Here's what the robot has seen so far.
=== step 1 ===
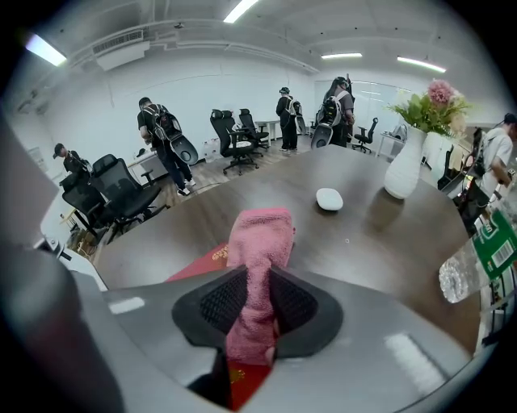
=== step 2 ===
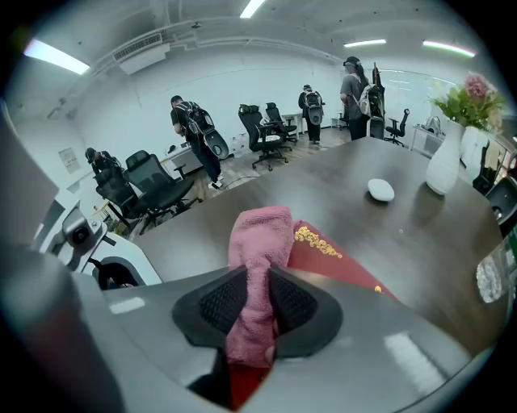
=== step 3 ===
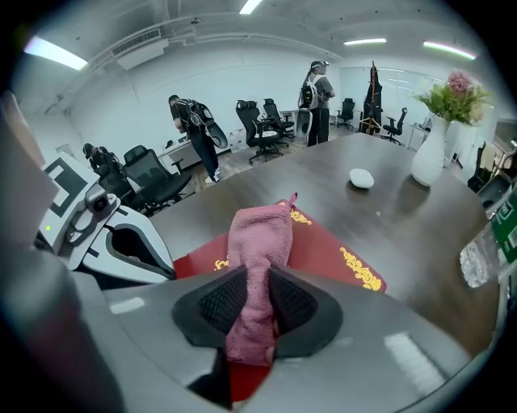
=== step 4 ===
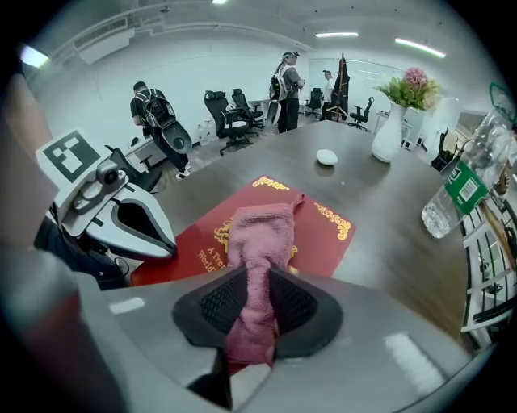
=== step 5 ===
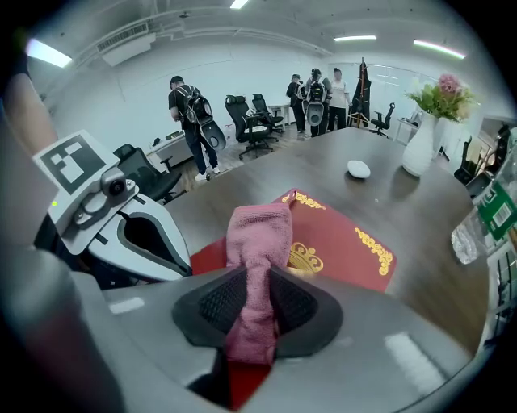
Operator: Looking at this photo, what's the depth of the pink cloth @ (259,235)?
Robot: 0.4 feet
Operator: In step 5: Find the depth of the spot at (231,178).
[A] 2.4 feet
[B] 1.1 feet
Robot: [B] 1.1 feet
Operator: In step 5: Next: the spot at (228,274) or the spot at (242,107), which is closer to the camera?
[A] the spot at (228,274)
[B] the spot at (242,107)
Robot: [A] the spot at (228,274)
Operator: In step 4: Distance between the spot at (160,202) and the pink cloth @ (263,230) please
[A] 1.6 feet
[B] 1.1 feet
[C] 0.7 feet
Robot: [B] 1.1 feet
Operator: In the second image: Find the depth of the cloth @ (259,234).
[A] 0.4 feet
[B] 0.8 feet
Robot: [A] 0.4 feet
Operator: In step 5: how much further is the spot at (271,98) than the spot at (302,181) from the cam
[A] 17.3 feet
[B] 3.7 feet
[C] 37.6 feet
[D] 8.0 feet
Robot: [D] 8.0 feet
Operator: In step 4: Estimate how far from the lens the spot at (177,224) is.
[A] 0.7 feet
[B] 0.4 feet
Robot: [A] 0.7 feet
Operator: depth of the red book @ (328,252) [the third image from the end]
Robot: 0.4 feet
